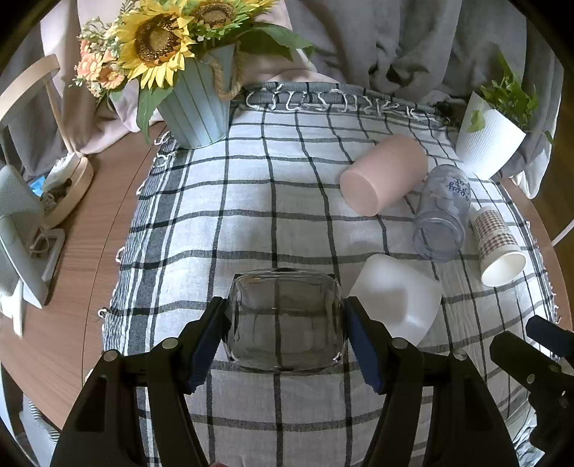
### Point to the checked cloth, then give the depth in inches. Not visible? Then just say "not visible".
(250, 200), 10 inches

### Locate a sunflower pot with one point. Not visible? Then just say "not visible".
(193, 111)

